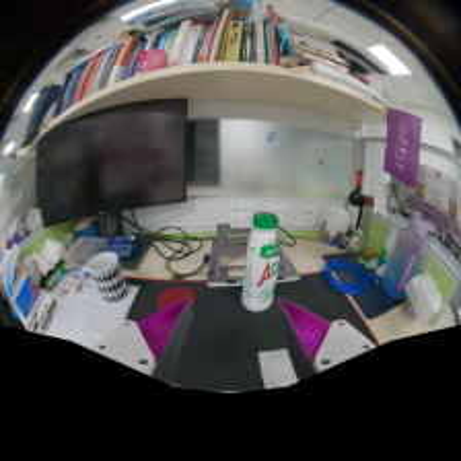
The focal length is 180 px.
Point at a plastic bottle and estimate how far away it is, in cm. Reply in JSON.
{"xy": [262, 270], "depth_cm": 30.8}
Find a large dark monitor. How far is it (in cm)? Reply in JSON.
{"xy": [128, 155], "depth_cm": 41.3}
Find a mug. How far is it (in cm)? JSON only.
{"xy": [103, 270], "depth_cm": 28.1}
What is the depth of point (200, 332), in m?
0.294
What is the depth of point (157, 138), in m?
0.426
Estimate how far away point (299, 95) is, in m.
0.357
